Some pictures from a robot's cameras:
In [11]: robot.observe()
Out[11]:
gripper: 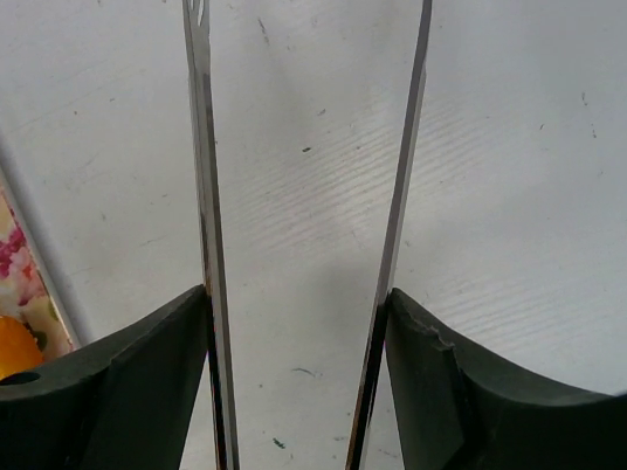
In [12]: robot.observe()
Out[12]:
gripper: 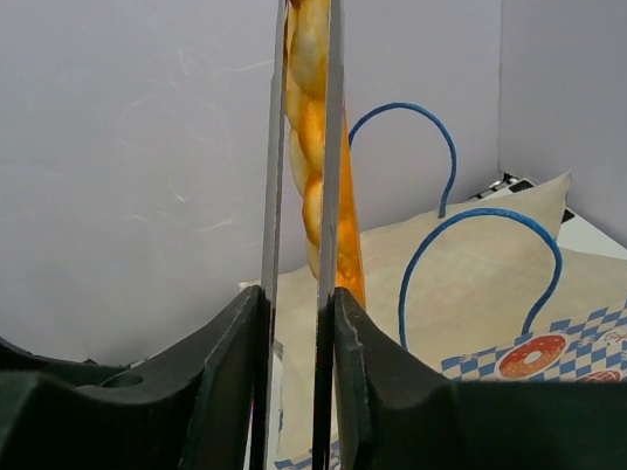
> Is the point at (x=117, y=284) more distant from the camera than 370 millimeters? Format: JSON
{"answer": true}
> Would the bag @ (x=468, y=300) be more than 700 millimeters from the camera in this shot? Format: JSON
{"answer": false}
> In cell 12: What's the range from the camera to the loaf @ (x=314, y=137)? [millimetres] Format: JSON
{"answer_mm": 161}
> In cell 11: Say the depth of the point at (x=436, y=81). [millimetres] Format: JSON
{"answer_mm": 239}
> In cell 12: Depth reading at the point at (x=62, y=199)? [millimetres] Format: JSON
{"answer_mm": 537}
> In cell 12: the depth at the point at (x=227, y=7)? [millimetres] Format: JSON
{"answer_mm": 489}
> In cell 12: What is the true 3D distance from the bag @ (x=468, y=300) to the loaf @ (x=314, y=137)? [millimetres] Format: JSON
{"answer_mm": 333}
